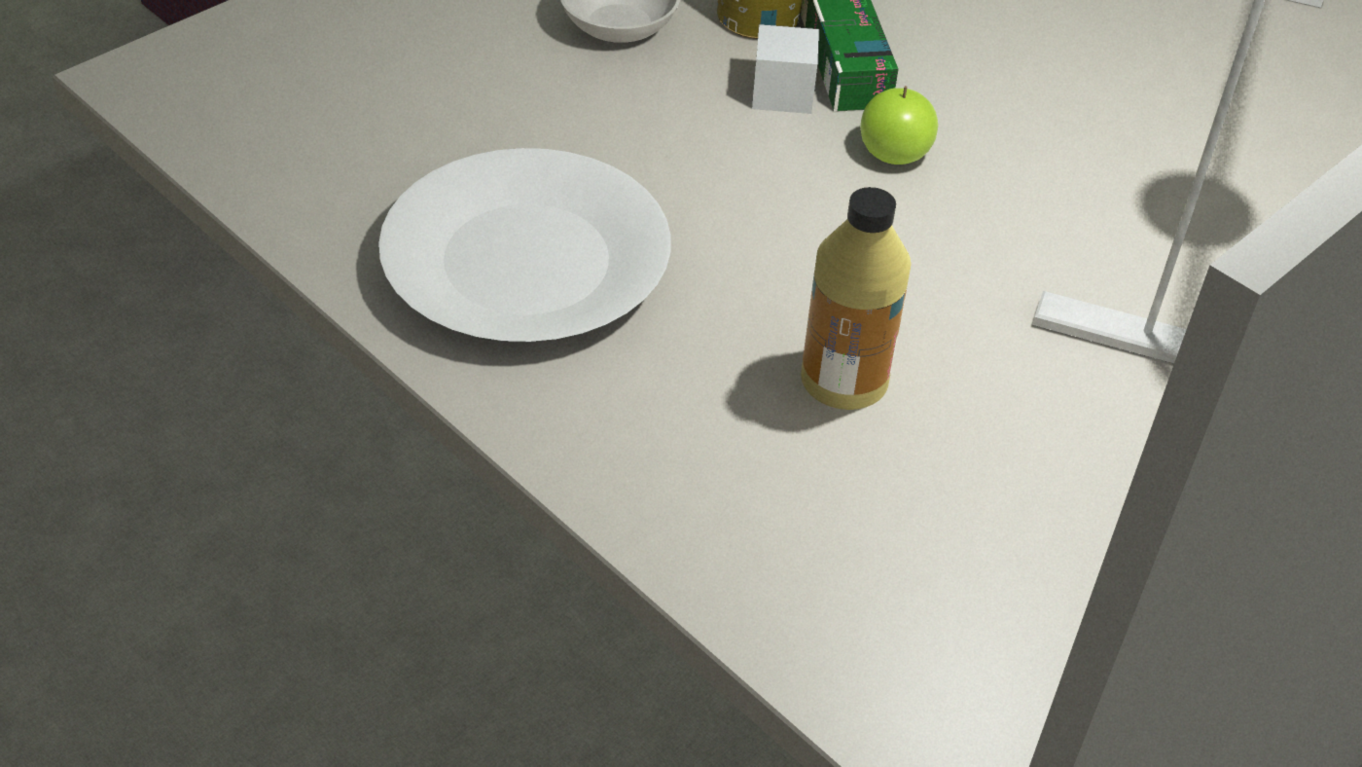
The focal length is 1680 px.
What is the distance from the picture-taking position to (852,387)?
1150mm

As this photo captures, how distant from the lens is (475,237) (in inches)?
49.96

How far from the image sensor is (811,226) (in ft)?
4.264

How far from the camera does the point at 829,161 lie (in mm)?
1356

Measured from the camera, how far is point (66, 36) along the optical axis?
288.3 cm

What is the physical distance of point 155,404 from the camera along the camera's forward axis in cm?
230.3

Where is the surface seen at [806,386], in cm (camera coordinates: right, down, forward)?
(8.8, 0.2, 117.6)

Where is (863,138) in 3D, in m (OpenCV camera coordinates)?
(0.146, -0.196, 1.343)

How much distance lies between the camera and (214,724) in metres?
1.958

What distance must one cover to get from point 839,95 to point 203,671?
110.2cm

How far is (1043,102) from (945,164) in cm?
12.9

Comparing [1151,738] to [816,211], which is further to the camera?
[816,211]

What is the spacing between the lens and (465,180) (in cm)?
129.6

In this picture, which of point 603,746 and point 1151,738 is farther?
point 603,746

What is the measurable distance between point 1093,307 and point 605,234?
36.8 centimetres

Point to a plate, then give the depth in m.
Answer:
(524,244), 1.265 m

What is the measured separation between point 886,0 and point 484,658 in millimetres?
954

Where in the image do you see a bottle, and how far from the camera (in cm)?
(856, 305), 109.5 cm

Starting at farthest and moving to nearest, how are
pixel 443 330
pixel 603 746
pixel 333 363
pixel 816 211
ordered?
1. pixel 333 363
2. pixel 603 746
3. pixel 816 211
4. pixel 443 330
